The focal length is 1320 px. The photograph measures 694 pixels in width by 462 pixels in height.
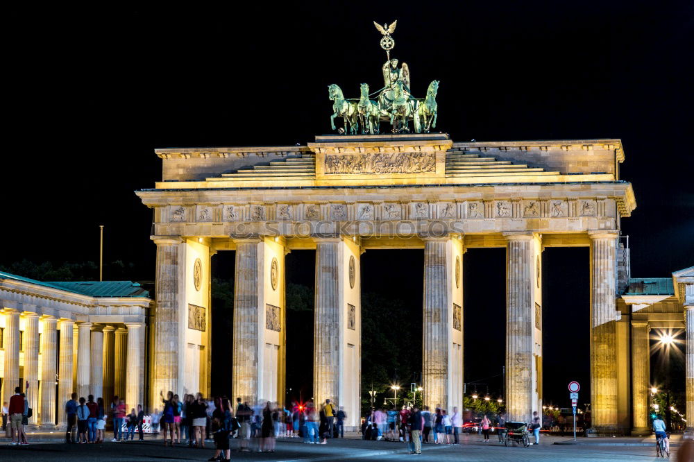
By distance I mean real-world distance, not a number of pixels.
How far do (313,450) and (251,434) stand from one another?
5.15 metres

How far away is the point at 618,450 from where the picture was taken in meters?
59.5

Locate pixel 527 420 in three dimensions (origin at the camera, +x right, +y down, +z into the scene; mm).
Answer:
(10570, 11140, 77500)

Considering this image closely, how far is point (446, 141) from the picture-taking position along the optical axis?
79.8 metres

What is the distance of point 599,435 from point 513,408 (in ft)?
17.2

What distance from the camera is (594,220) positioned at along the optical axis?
78.6 metres

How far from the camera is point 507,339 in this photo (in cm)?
7975

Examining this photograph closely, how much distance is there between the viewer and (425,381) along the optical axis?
79.9 meters

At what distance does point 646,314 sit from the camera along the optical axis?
7850 cm

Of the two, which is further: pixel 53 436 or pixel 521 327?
pixel 521 327

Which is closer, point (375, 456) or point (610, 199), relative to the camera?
point (375, 456)

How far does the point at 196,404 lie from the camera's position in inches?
2080

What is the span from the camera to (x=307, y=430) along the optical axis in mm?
63094

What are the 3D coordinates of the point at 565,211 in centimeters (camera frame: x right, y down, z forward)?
(1305, -118, 7894)

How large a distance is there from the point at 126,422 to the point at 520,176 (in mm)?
28171

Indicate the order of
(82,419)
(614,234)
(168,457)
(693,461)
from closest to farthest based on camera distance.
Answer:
(693,461)
(168,457)
(82,419)
(614,234)

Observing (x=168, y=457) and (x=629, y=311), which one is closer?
(x=168, y=457)

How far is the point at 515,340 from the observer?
79.4 m

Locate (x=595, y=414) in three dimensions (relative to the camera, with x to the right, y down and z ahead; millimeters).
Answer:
(14696, 10843, 78000)

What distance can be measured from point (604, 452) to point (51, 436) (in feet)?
90.6

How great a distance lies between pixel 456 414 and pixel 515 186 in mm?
17085

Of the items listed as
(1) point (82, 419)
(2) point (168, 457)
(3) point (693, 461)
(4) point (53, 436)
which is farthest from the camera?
(4) point (53, 436)

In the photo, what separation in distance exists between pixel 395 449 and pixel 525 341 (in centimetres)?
2403
